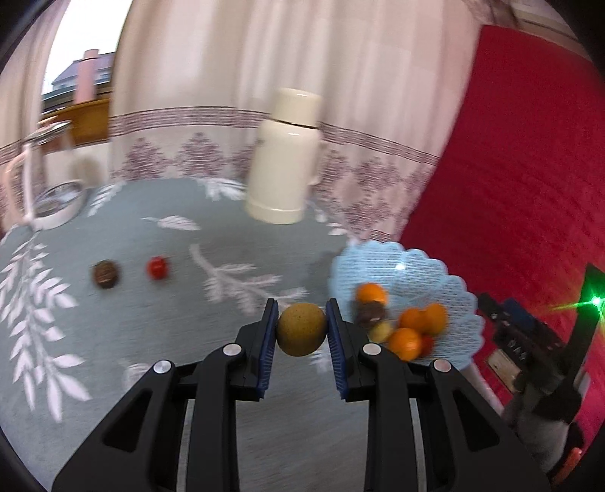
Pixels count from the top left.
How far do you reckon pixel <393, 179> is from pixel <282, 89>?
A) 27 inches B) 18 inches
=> A)
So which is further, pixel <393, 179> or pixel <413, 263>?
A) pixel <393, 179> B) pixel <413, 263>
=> A)
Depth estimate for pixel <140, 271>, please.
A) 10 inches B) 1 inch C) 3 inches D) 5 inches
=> A)
